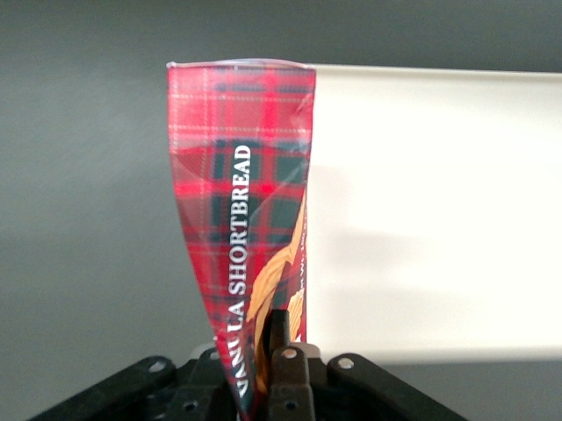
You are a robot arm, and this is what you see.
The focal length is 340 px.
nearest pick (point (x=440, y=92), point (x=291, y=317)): Point (x=291, y=317).
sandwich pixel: Not in view.
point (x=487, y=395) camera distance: 34.7 cm.
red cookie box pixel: (x=241, y=202)
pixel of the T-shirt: Not in view.
